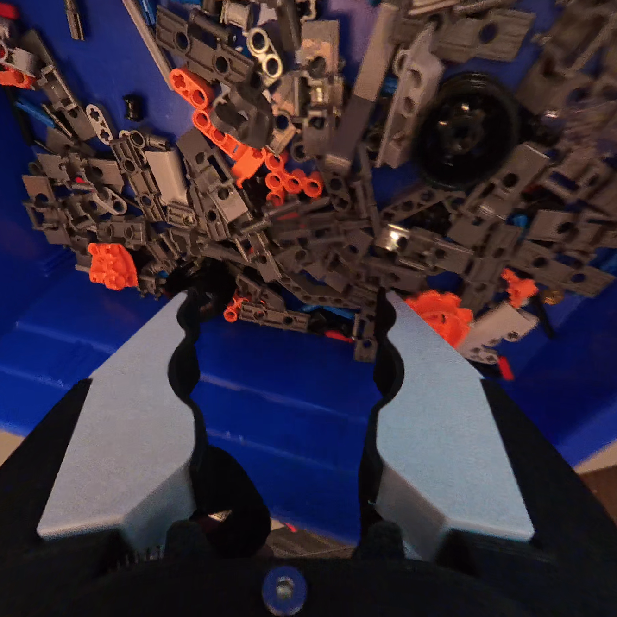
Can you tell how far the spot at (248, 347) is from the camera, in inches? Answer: 8 in
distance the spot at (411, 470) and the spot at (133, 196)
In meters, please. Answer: 0.17 m
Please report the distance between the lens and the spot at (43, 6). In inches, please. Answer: 5 in
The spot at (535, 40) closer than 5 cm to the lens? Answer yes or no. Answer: no
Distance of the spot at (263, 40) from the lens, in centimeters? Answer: 13 cm
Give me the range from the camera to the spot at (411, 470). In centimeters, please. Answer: 7 cm
